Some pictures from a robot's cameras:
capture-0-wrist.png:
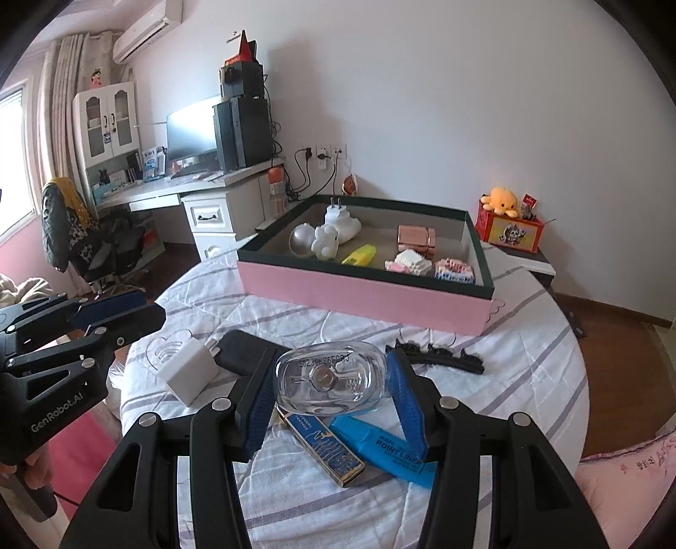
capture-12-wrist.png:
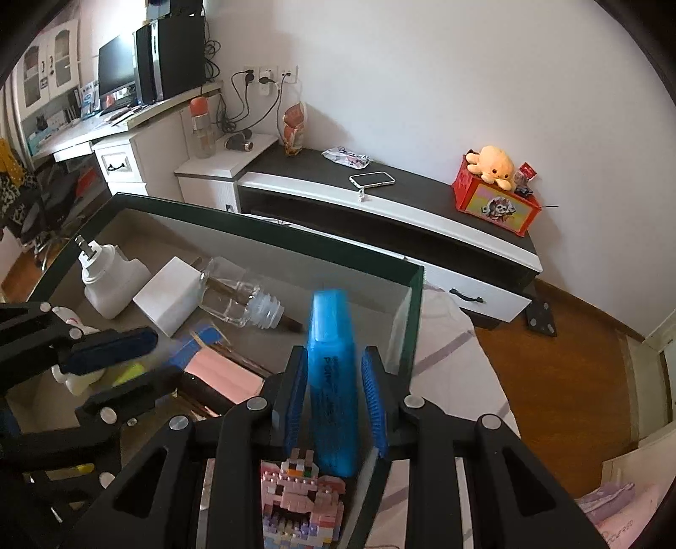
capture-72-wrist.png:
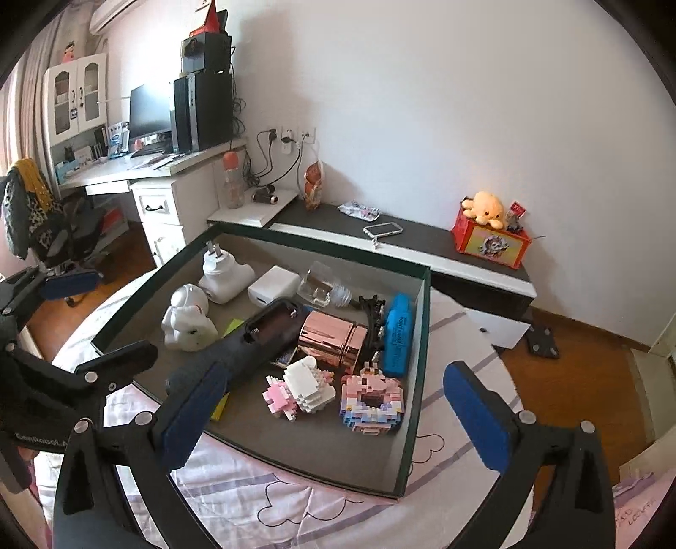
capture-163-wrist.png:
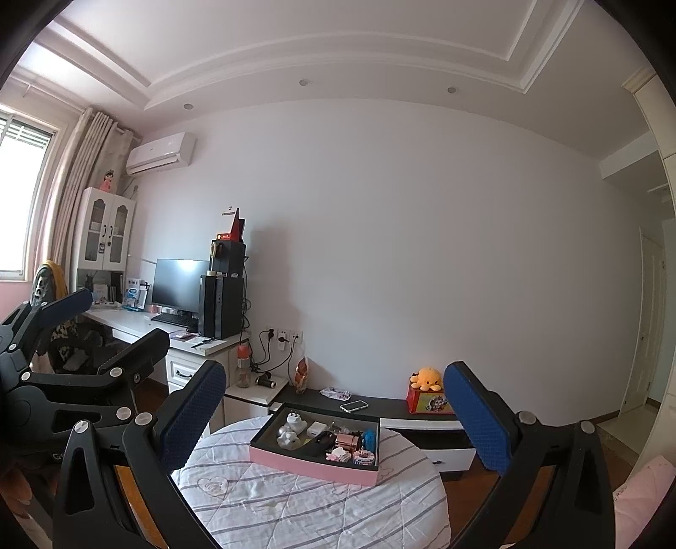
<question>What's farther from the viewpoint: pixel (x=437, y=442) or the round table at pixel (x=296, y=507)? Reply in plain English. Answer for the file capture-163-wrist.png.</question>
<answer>Pixel (x=437, y=442), I'd say.</answer>
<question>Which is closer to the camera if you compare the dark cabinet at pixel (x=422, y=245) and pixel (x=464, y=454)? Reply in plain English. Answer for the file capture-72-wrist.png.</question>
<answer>pixel (x=464, y=454)</answer>
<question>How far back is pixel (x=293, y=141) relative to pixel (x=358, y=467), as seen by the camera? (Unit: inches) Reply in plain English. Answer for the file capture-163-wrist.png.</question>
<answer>About 48.6 in further away.</answer>
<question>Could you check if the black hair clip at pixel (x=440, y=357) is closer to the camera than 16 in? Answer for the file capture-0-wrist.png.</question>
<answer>Yes.</answer>
